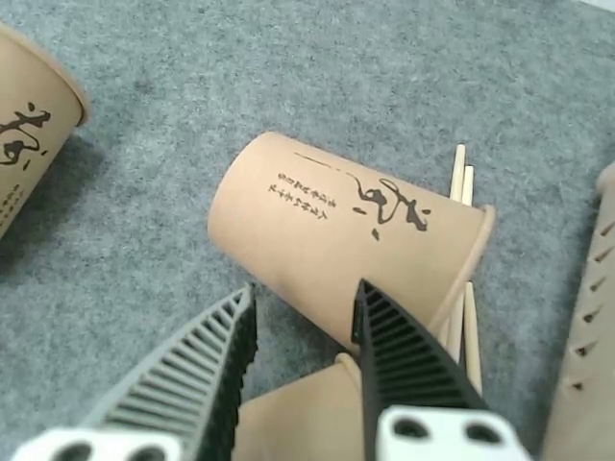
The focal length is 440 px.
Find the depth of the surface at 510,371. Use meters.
0.193 meters.
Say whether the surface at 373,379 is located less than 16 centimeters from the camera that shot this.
Yes
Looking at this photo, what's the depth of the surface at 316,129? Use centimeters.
23.5 centimeters, roughly.
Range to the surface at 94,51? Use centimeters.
About 24.0 centimeters from the camera.
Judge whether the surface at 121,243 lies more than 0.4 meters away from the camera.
No
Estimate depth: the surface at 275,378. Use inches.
That's 7.2 inches.
